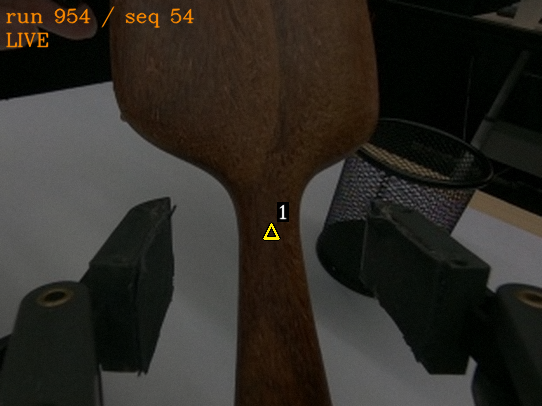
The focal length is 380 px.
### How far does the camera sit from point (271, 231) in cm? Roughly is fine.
About 10 centimeters

